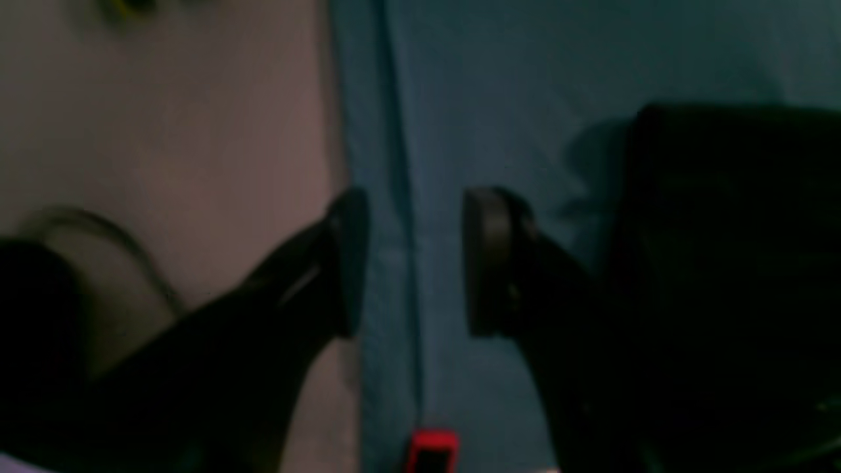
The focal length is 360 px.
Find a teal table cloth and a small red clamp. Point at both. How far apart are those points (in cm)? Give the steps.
Teal table cloth: pixel (500, 99), depth: about 18.0 cm
Small red clamp: pixel (432, 450), depth: about 21.3 cm
Offset in the image plane: about 20.0 cm
Depth offset = 21.3 - 18.0 = 3.3 cm
Distance = sqrt(offset in the image plane^2 + depth offset^2) = sqrt(20.0^2 + 3.3^2) = 20.3 cm
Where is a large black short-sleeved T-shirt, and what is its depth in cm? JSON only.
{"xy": [730, 216], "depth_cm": 19.6}
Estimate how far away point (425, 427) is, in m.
0.218
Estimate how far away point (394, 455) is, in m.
0.220
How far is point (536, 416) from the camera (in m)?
0.226
